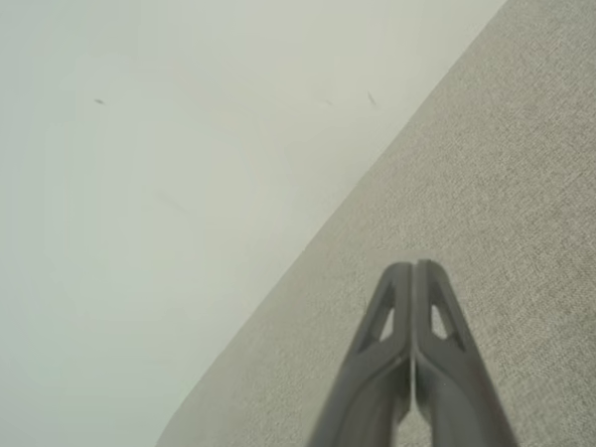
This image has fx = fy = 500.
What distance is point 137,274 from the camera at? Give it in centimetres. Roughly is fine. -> 75 centimetres
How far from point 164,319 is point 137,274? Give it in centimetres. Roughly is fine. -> 8 centimetres
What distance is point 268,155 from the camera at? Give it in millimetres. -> 645 millimetres
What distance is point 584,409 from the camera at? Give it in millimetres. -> 152 millimetres
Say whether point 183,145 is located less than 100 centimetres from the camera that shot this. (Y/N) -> Y
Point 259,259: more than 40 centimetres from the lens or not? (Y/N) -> Y
